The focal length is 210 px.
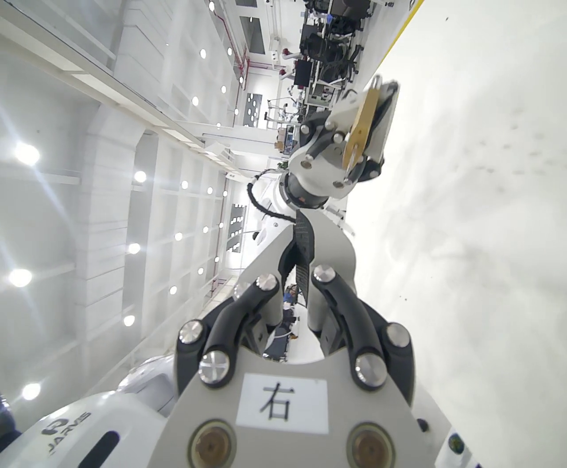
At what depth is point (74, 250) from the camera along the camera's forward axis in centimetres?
255.0

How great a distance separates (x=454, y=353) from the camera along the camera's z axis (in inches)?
8.40

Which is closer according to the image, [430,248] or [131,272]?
[430,248]

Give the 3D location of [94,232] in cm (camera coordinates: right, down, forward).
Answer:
(-267.6, 13.9, 277.0)

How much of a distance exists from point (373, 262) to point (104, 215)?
12.241ft

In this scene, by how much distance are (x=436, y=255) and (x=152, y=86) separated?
447.5 cm

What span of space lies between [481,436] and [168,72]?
4.992 metres

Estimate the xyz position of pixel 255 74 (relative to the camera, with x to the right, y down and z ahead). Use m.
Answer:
(-0.900, -4.293, 6.041)

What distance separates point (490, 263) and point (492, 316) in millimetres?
47

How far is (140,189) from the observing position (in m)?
3.545

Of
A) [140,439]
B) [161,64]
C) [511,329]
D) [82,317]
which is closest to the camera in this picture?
[511,329]

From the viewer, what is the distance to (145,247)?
3745mm

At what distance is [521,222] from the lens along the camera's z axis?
0.527 feet

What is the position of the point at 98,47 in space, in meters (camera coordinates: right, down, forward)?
(-2.416, -2.225, 2.406)

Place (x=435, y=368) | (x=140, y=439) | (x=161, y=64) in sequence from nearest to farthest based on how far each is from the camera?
(x=435, y=368)
(x=140, y=439)
(x=161, y=64)

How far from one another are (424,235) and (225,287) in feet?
21.536

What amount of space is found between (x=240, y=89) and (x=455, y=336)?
732.4 centimetres

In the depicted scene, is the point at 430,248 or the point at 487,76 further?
the point at 430,248

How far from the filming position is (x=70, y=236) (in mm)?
2486

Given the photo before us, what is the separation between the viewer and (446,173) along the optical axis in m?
0.253

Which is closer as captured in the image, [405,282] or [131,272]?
[405,282]

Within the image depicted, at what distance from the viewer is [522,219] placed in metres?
0.160

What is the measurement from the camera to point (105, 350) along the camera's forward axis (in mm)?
3096
